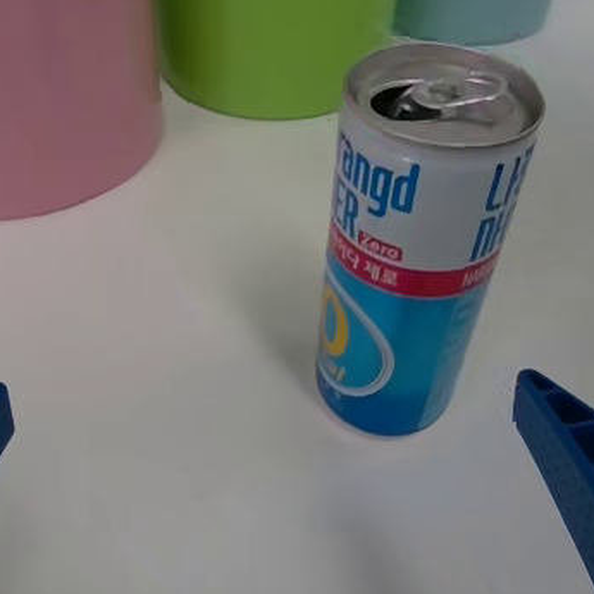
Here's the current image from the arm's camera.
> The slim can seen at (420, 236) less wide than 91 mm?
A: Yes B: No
A: Yes
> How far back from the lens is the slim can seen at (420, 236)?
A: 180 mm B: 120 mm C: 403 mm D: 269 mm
A: 180 mm
